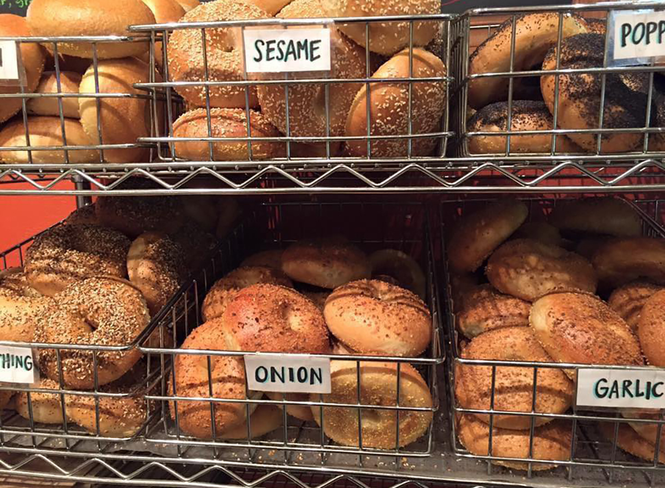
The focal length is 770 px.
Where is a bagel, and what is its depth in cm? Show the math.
Position in the image: (202, 387)
Opposite edges: (207, 321), (210, 437)
Size in the image = sqrt((210 - 207)**2 + (437 - 321)**2) = 116 px
Actual size ~ 11.6 cm
Depth = focal length * actual size / size in the image = 770 * 11.6 / 116 = 77.0 cm
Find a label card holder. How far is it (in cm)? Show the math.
Position in the image: (288, 372)
Opposite edges: (245, 370), (330, 376)
Size in the image = sqrt((330 - 245)**2 + (376 - 370)**2) = 85 px
Actual size ~ 8.0 cm
Depth = focal length * actual size / size in the image = 770 * 8.0 / 85 = 72.5 cm
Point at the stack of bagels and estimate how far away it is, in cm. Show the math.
Position in the image: (309, 327)
Opposite edges: (175, 362), (431, 327)
Size in the image = sqrt((431 - 175)**2 + (362 - 327)**2) = 258 px
Actual size ~ 26.1 cm
Depth = focal length * actual size / size in the image = 770 * 26.1 / 258 = 77.9 cm
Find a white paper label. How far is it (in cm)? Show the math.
Position in the image: (287, 50)
Opposite edges: (245, 50), (330, 49)
Size in the image = sqrt((330 - 245)**2 + (50 - 49)**2) = 85 px
Actual size ~ 7.5 cm
Depth = focal length * actual size / size in the image = 770 * 7.5 / 85 = 67.9 cm
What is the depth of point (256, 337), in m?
0.755
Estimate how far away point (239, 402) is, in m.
0.736
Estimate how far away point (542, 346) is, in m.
0.765
